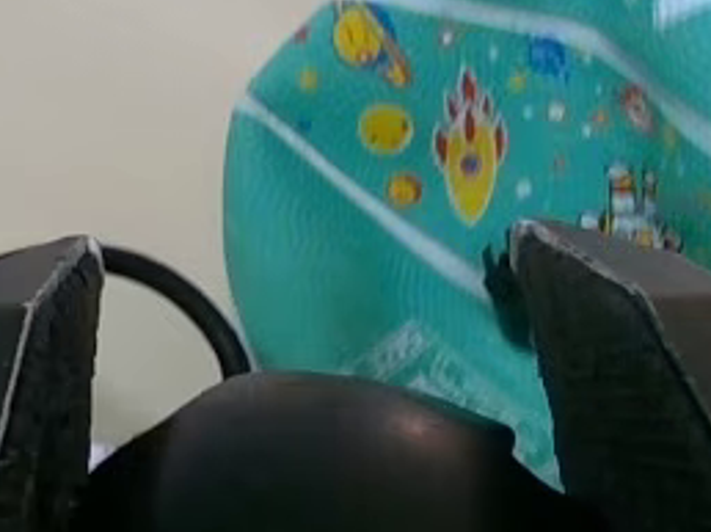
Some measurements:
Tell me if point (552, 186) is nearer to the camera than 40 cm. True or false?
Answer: true
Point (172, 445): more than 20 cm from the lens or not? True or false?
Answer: false
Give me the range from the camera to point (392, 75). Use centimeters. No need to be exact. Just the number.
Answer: 26
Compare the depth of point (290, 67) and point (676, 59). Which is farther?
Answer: point (290, 67)
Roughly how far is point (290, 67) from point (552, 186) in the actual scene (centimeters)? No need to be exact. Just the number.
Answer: 7
